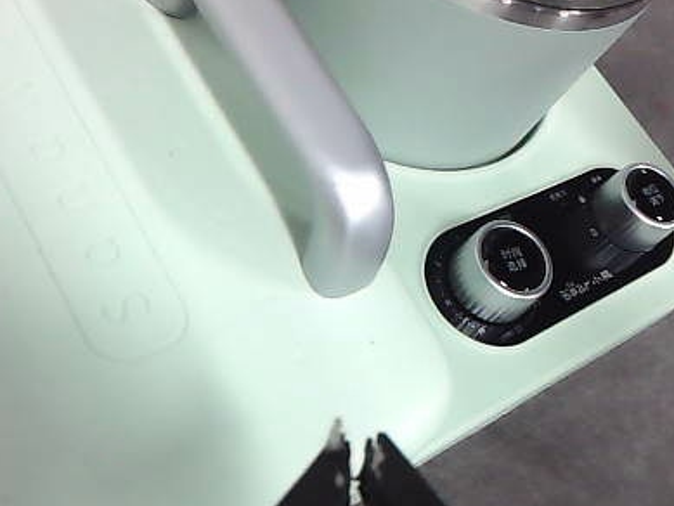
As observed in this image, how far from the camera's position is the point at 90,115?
237 millimetres

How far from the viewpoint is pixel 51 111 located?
233 millimetres

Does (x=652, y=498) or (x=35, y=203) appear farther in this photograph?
(x=652, y=498)

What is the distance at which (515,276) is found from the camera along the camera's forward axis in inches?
10.95

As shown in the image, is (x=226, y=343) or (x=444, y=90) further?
(x=444, y=90)

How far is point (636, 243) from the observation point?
1.043 ft

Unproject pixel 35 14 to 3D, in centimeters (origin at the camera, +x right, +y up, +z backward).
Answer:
(-9.3, 7.3, -24.8)

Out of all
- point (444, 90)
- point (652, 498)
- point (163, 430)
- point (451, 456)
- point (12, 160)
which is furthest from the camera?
point (652, 498)

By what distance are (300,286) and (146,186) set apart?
0.053 m

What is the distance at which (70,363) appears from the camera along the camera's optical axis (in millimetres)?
199

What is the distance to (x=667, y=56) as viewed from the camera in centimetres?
50.5

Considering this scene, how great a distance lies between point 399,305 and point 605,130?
0.177 m

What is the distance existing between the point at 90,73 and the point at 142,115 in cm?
2.0

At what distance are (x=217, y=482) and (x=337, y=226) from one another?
7.3 cm

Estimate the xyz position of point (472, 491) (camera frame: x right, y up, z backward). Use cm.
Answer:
(5.4, -9.6, -31.3)

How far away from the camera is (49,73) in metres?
0.239

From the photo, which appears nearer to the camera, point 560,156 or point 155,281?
point 155,281

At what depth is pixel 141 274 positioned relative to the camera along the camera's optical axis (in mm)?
217

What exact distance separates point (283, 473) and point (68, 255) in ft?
0.267

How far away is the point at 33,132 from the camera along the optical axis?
0.747ft

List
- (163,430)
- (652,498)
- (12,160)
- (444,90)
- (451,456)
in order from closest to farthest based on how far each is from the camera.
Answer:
(163,430)
(12,160)
(444,90)
(451,456)
(652,498)

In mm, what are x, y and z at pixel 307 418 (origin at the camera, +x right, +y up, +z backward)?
(-8, -45, -213)

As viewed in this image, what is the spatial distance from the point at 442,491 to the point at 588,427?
0.081 meters
